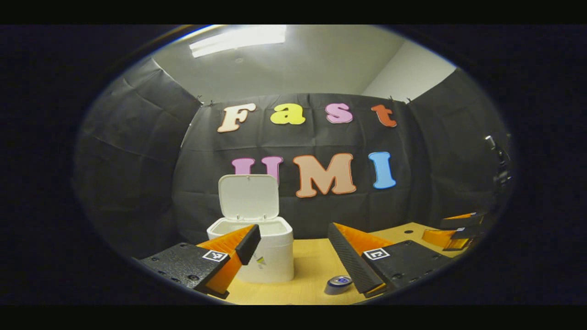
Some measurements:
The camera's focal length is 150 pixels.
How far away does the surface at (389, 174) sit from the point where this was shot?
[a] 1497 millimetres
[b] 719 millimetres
[b] 719 millimetres
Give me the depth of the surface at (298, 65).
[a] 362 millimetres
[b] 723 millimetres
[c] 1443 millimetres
[c] 1443 millimetres
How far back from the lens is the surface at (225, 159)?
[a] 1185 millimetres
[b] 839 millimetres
[b] 839 millimetres
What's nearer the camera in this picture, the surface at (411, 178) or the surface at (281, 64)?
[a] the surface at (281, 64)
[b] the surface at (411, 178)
[b] the surface at (411, 178)
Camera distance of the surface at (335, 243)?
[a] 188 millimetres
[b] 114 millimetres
[b] 114 millimetres
